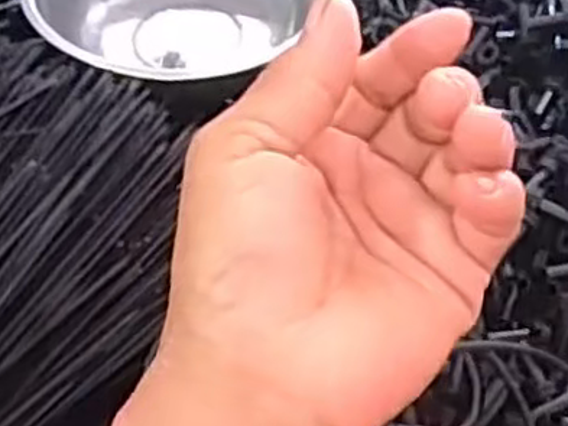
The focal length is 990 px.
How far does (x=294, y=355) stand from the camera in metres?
0.24

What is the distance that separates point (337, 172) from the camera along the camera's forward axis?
0.29 meters

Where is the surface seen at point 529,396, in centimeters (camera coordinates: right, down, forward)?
(14.3, 10.6, 56.6)

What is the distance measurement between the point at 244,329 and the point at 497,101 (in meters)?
0.55

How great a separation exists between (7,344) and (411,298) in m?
0.36

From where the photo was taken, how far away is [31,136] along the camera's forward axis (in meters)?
0.63

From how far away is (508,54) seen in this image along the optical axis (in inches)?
29.68

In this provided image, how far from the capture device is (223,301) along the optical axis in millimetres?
241

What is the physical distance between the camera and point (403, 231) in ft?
0.91

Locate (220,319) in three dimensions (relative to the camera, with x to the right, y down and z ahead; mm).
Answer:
(-15, 25, 241)

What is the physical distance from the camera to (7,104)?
0.64 metres

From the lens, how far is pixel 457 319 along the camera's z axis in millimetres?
266

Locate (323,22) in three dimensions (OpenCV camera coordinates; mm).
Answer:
(11, -51, 263)

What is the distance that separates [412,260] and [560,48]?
50.1cm

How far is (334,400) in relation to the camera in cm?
24.0
